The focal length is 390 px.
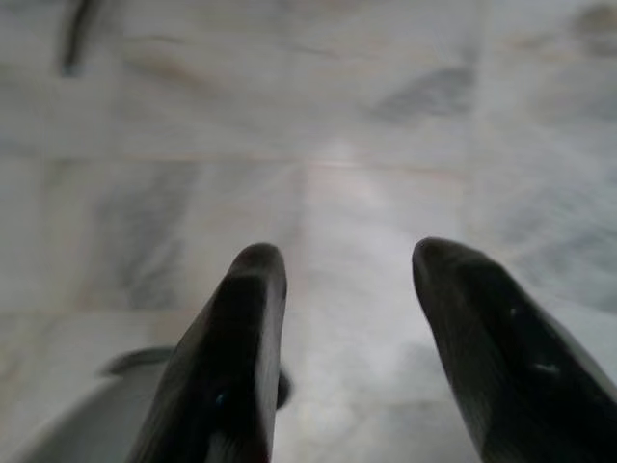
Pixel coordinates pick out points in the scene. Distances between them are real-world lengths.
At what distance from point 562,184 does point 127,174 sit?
89.3 centimetres

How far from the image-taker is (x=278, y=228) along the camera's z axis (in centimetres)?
70.8

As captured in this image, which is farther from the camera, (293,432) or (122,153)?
(122,153)

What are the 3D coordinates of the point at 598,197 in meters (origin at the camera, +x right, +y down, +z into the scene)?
(0.607, -0.063, 0.807)

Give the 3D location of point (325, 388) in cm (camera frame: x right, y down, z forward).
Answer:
(3.0, 28.0, 67.5)

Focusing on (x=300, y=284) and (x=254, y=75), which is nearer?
(x=300, y=284)

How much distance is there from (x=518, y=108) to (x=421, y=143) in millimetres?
229

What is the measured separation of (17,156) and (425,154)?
831mm

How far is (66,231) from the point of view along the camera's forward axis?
0.765 m

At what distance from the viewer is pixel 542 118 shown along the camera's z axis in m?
0.815

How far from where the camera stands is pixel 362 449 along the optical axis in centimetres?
67.2

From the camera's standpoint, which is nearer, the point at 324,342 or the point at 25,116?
the point at 324,342

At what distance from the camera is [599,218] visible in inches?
31.51

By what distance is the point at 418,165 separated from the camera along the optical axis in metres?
0.772

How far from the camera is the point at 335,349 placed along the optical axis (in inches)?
26.80

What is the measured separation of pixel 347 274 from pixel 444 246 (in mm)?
607

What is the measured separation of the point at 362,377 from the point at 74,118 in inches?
30.08

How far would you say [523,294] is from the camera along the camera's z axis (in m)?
0.073

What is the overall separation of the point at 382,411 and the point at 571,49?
0.838 m

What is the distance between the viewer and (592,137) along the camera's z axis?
81.9cm

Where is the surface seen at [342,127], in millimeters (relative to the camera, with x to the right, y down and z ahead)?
(69, -200, 781)
